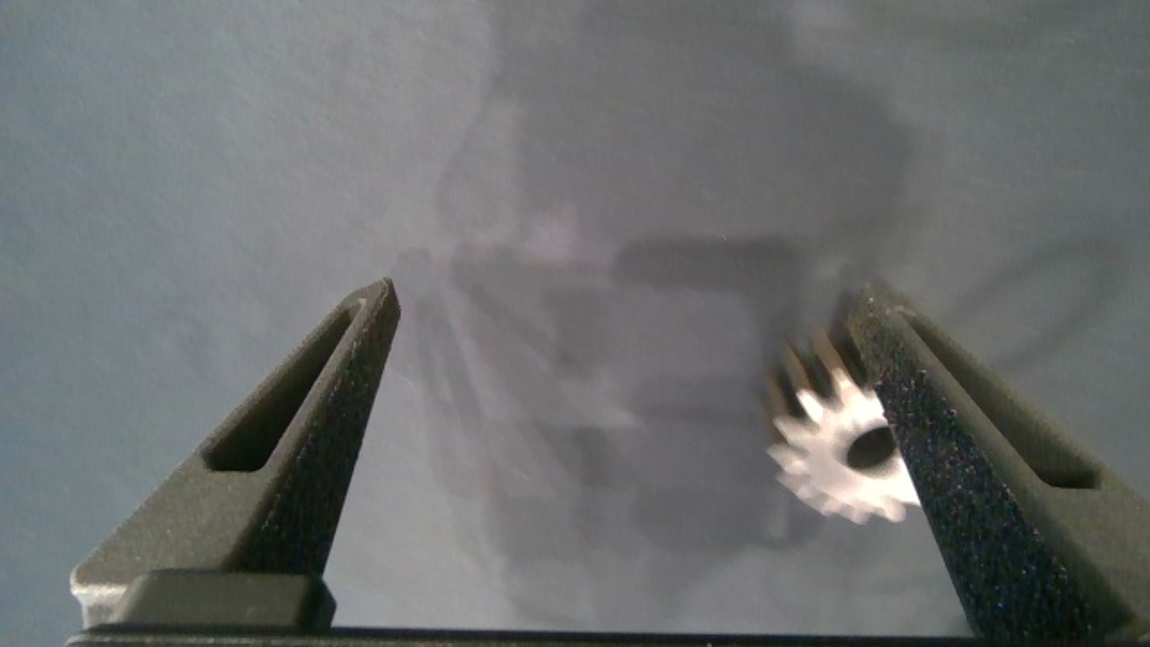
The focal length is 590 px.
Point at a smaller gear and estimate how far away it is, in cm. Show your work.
Position in the image: (836, 455)
Edges: (789, 348), (864, 520)
Size in pixels = sqrt((864 - 789)^2 + (520 - 348)^2) = 188 px
True size ≈ 4.7 cm
Depth = focal length * true size / size in pixels = 590 * 4.7 / 188 = 14.8 cm
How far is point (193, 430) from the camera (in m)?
0.182
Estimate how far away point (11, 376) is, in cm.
17.9
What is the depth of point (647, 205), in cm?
13.4
